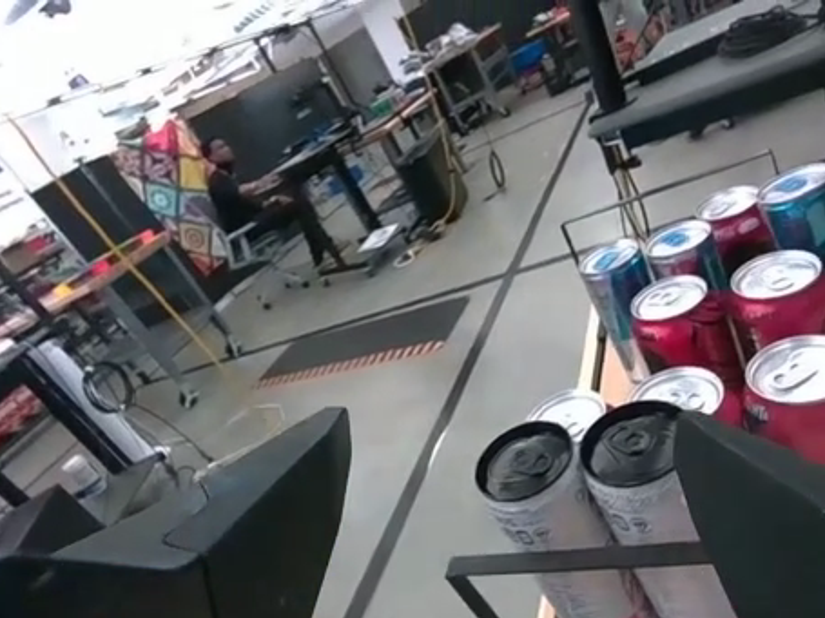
To make the silver can near column 530, row 481's bounding box enclose the blue-and-silver beverage can near column 804, row 200 as well, do you extend it on the left or right side?
1. left
2. right
Answer: 2
Would a line sliding down from the top of the photo reach the silver can near column 530, row 481 before the blue-and-silver beverage can near column 804, row 200?
1. no
2. yes
Answer: 1
From the camera's view, if the gripper moved a little rightward, would the space between it and the blue-and-silver beverage can near column 804, row 200 get larger or smaller?
1. larger
2. smaller
Answer: 2
Counting pixel rows from the top of the image, which of the silver can near column 530, row 481 or the blue-and-silver beverage can near column 804, row 200 has the higher row index?
1. the blue-and-silver beverage can
2. the silver can
Answer: 2
